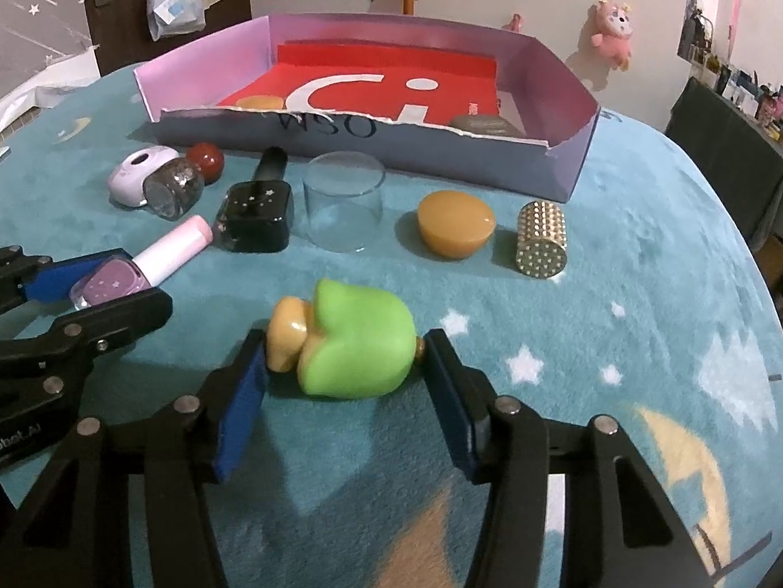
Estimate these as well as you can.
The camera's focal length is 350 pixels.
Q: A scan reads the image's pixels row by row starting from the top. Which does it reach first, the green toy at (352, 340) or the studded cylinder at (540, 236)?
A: the studded cylinder
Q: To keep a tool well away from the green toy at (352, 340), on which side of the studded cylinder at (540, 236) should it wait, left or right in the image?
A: right
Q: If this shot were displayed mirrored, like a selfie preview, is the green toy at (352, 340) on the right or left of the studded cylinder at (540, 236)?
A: right
